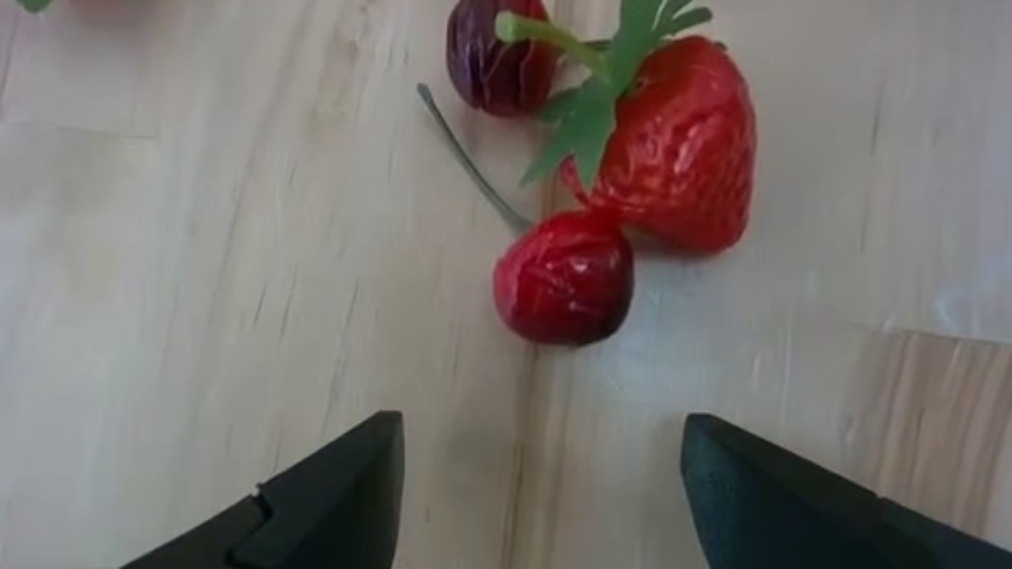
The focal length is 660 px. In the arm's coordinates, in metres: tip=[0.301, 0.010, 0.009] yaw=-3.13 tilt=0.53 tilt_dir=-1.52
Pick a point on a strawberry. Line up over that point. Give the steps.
Strawberry: pixel (683, 141)
Spot straight below the gripper: (543, 440)
Gap right in the image ≈ 0.019 m
Gap up in the image ≈ 0.042 m
Image right, in the arm's axes = (cos(yaw), sin(yaw)) = (cos(-3.13), sin(-3.13)) = (-1.000, -0.012)
Image up, in the arm's axes = (-sin(yaw), cos(yaw)) = (0.012, -1.000)
Move = gap right × image right + gap up × image up = 0.019 × (-1.000, -0.012) + 0.042 × (0.012, -1.000) = (-0.018, -0.042) m
Goal = tip + move = (0.301, 0.010) + (-0.018, -0.042) = (0.283, -0.032) m
Length of the move = √((-0.018)² + (-0.042)²) = 0.046 m
Lined up already (within 0.02 m)? 0.046 ≥ 0.02, so no
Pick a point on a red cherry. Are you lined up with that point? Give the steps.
Red cherry: pixel (565, 277)
Spot straight below the gripper: (543, 440)
Gap right in the image ≈ 0.003 m
Gap up in the image ≈ 0.025 m
Image right, in the arm's axes = (cos(yaw), sin(yaw)) = (cos(-3.13), sin(-3.13)) = (-1.000, -0.012)
Image up, in the arm's axes = (-sin(yaw), cos(yaw)) = (0.012, -1.000)
Move = gap right × image right + gap up × image up = 0.003 × (-1.000, -0.012) + 0.025 × (0.012, -1.000) = (-0.003, -0.025) m
Goal = tip + move = (0.301, 0.010) + (-0.003, -0.025) = (0.298, -0.015) m
Length of the move = √((-0.003)² + (-0.025)²) = 0.025 m
Lined up (within 0.02 m)? 0.025 ≥ 0.02, so no
